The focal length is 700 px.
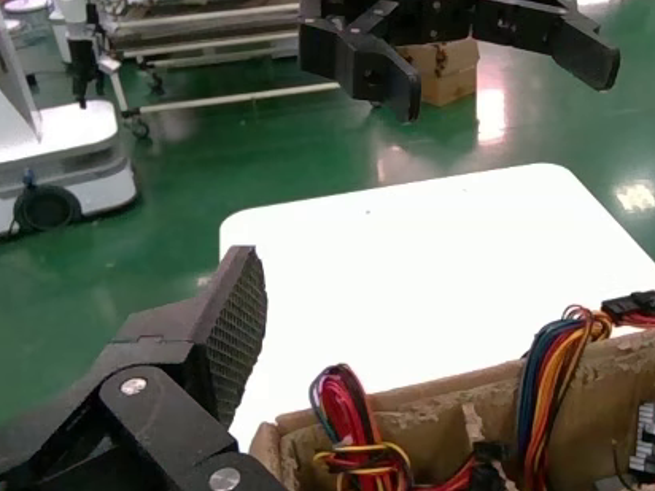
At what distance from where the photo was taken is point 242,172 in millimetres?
2721

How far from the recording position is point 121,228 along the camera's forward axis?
2.47 metres

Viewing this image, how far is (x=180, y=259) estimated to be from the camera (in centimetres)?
227.0

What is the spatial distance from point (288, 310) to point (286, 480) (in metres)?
0.50

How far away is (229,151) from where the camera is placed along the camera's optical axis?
2.87 metres

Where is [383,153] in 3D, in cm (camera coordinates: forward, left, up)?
(271.3, -22.8, 36.1)

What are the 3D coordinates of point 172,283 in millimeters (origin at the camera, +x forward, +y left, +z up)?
(2166, 449, -112)

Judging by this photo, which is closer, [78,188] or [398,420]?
[398,420]

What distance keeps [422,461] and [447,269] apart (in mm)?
526

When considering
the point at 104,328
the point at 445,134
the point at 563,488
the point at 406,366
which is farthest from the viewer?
the point at 445,134

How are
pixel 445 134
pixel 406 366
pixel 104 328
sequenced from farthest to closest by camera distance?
pixel 445 134, pixel 104 328, pixel 406 366

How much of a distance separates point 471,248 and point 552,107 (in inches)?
85.25

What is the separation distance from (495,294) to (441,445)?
475mm

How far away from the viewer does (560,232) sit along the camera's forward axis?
96.4cm

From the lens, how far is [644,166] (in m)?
2.37

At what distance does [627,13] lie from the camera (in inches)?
150.16

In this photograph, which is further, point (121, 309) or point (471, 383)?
point (121, 309)

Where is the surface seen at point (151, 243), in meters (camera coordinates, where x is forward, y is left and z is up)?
(2.358, 0.554, 0.007)

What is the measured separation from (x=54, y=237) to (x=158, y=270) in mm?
456

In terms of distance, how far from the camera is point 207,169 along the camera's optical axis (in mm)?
2765

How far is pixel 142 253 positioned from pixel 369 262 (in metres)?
1.51

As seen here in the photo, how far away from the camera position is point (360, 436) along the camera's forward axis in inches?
15.10

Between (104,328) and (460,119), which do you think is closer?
(104,328)
